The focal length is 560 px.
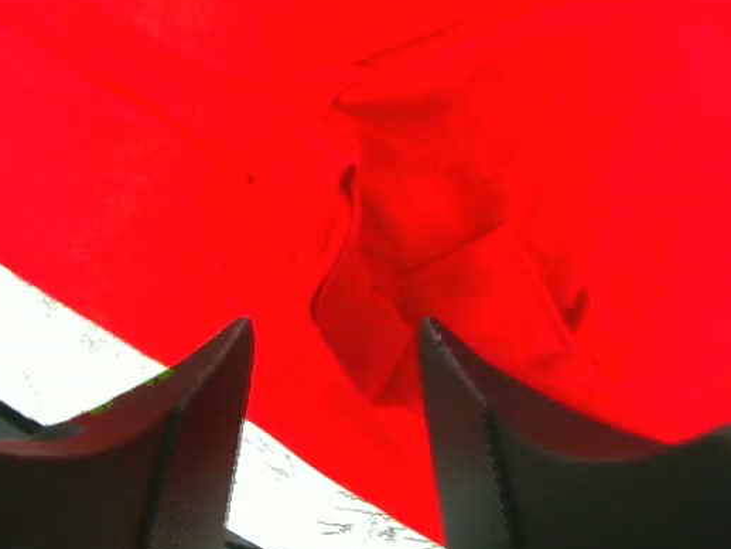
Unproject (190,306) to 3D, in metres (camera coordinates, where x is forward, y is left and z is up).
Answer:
(0.237, 0.076, -0.014)

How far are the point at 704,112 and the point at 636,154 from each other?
0.021 m

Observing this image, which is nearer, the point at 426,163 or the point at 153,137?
the point at 426,163

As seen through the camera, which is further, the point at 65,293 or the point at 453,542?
the point at 65,293

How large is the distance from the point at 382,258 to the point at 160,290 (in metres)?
0.103

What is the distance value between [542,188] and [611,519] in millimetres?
150

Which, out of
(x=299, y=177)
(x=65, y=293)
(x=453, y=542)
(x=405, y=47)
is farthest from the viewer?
(x=65, y=293)

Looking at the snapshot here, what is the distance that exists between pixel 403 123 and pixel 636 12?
0.076 metres

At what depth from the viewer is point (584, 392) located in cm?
20.1

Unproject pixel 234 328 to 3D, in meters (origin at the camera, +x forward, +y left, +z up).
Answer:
(0.134, 0.032, -0.013)

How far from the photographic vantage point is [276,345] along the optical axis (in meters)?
0.232

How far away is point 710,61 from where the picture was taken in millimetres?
163

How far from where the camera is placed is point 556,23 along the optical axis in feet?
0.554

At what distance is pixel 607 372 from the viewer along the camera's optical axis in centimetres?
20.1

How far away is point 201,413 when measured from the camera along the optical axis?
0.302ft

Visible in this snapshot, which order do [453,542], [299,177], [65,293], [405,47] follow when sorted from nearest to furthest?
[453,542], [405,47], [299,177], [65,293]

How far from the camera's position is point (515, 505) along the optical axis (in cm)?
6.6

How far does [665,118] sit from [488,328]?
0.282ft

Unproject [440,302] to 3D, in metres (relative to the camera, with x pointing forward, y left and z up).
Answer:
(0.197, -0.026, -0.010)

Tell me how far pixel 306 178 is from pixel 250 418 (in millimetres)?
113

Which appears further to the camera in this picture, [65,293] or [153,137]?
[65,293]

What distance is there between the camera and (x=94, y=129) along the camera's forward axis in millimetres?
220

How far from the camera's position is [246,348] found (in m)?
0.134
